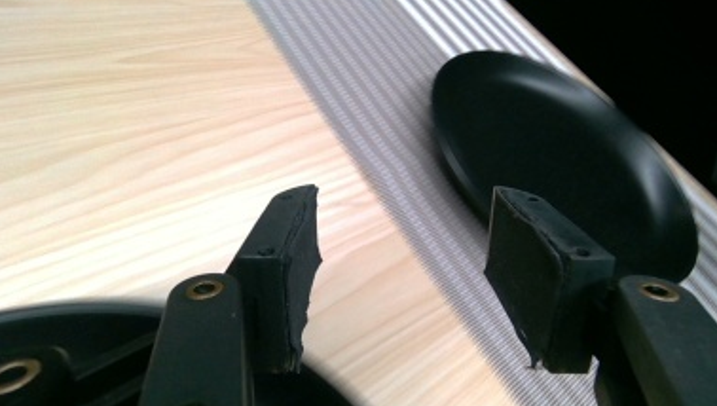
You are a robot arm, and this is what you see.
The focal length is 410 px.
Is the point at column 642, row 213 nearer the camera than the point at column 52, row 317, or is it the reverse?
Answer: the point at column 52, row 317
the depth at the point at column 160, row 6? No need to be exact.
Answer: About 279 millimetres.
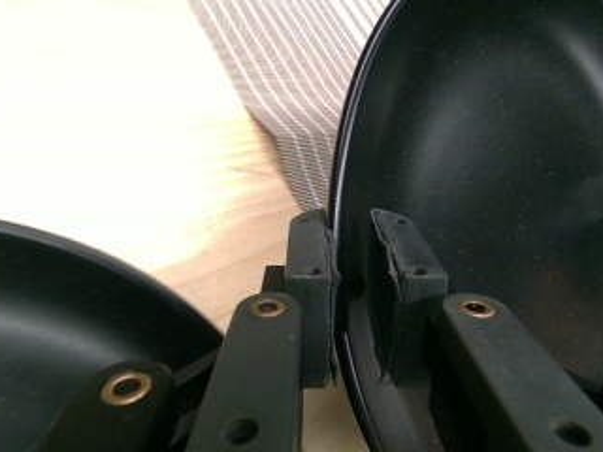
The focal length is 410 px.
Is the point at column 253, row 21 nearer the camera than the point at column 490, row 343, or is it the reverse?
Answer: the point at column 490, row 343
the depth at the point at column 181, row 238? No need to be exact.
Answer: About 180 millimetres.
